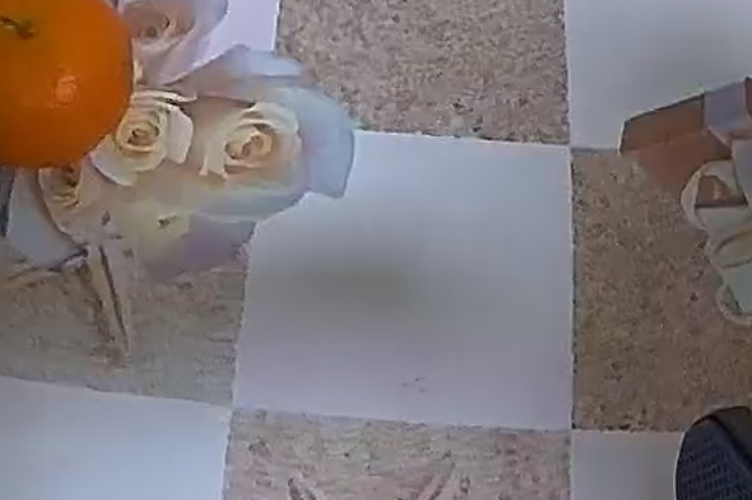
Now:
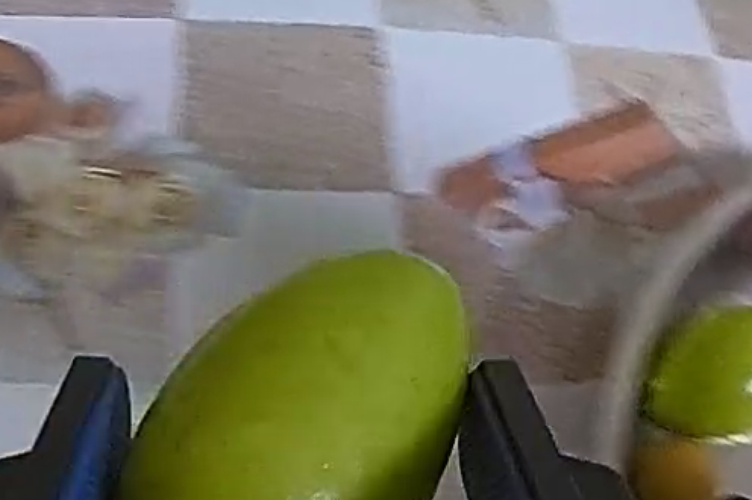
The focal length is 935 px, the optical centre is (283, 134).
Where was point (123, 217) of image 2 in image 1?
[189, 161]
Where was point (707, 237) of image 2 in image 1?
out of view
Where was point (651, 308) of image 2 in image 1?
out of view
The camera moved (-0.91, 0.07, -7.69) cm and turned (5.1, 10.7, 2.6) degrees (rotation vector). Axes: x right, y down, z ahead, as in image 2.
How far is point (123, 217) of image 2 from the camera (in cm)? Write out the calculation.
In image 1: (189, 161)
Lens distortion: small
Corrected for the turn = (189, 161) rotated by (-5.1, -10.7, -2.6) degrees = (9, 256)
Parallax in x = 9 - 123 = -114 px
Pixels from centre = 9 - 283 = -274 px
Depth = (focal length * move right - pixels from centre * move ahead) / parallax = (935 * (-0.91) - (-274) * (-7.69)) / (-114) = (-850.85 - 2107.06) / (-114) = -2957.91 / (-114) = 25.9 cm
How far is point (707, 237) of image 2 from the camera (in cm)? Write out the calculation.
In image 1: out of view, so can't triangulate
Depth by eye: about 24.5 cm
